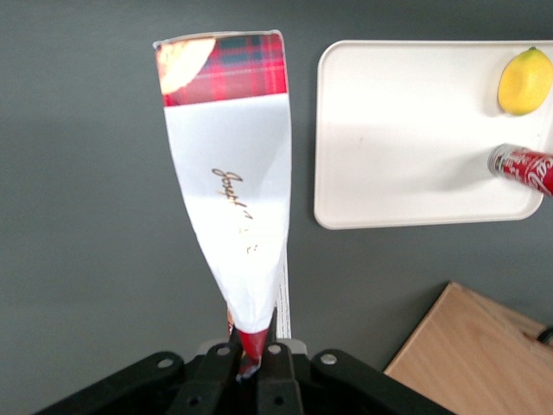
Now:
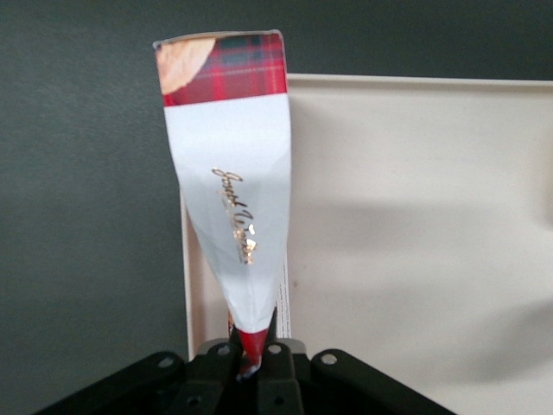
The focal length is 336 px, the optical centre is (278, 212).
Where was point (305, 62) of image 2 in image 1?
[374, 33]
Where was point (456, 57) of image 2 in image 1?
[447, 28]
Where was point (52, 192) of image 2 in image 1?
hidden
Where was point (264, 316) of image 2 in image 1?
moved
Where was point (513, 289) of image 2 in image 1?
[463, 146]
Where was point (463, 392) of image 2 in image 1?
[434, 195]
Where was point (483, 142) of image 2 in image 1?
[456, 71]
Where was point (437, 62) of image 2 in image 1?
[437, 31]
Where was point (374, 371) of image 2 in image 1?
on the gripper
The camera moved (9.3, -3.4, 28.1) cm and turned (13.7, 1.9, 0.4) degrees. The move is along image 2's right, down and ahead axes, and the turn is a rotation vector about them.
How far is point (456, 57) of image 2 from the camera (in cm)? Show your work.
Same point in image 1: (447, 28)
Lens distortion: small
Corrected for the turn = (447, 28) rotated by (-13.7, -1.9, -0.4) degrees = (418, 123)
Disparity in y = 123 - 57 = 66 px
Pixels from centre = 123 - 212 = -89 px
Depth = (focal length * move down - pixels from centre * move ahead) / disparity = (336 * (-3.4) - (-89) * 28.1) / 66 = (-1142.4 - (-2500.9)) / 66 = 1358.5 / 66 = 20.6 cm
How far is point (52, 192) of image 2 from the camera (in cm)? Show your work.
Same point in image 1: hidden, so can't triangulate
Depth by eye ~ 19.3 cm
